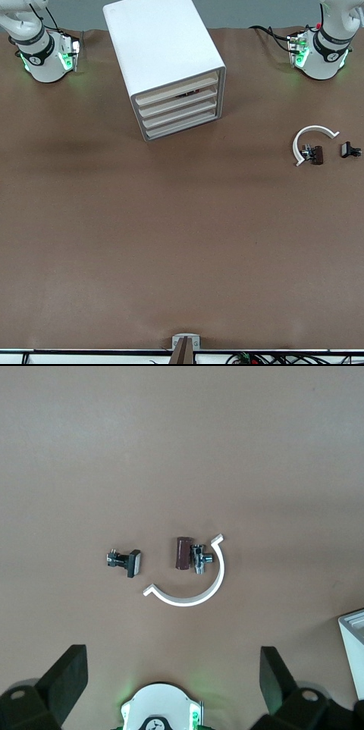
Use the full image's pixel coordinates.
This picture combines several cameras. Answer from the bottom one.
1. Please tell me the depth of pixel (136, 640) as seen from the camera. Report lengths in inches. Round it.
26
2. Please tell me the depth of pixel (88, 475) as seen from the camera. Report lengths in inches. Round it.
22
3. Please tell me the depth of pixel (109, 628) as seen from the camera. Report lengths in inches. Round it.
26
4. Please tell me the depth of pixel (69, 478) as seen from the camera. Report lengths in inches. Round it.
22
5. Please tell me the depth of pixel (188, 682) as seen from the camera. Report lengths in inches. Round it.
27
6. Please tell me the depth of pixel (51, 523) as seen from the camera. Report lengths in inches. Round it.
23
